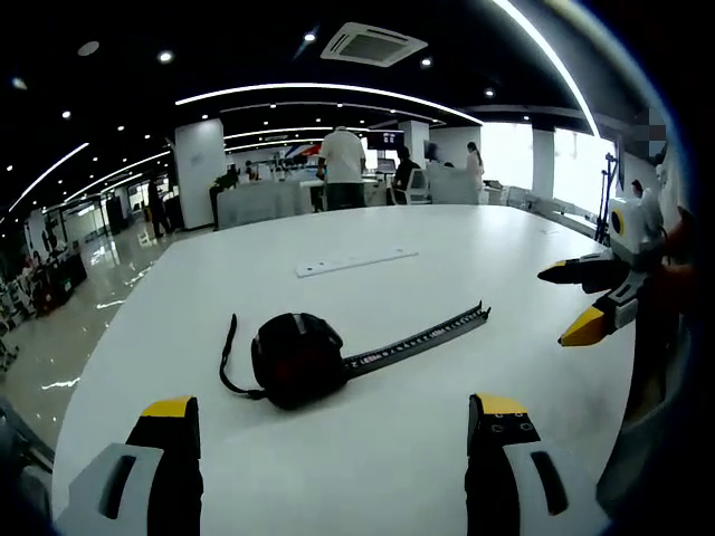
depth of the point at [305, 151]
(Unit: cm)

559.4 centimetres

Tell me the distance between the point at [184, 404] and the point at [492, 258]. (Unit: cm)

65.7 centimetres

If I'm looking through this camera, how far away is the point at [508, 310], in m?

0.332 metres

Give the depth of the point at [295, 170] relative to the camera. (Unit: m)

5.330 metres

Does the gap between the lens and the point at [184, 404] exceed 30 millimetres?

yes

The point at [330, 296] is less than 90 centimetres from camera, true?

yes

